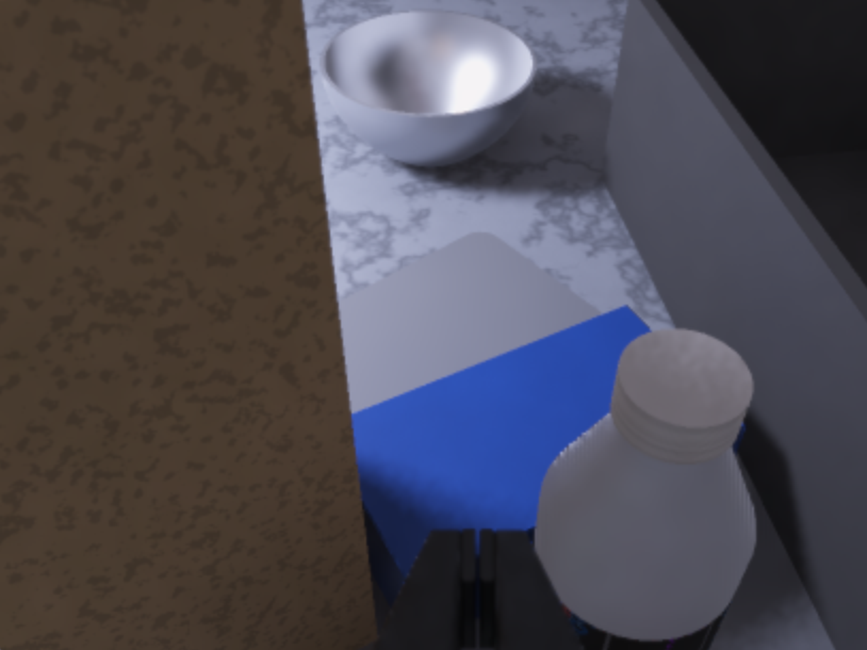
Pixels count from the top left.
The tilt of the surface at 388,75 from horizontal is 53 deg.
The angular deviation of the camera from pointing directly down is 46 deg.
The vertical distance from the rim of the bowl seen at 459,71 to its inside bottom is 5.3 cm.
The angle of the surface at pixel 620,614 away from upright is 0 deg.
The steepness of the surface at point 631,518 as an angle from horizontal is 65 deg.
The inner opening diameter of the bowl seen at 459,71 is 12.2 cm.
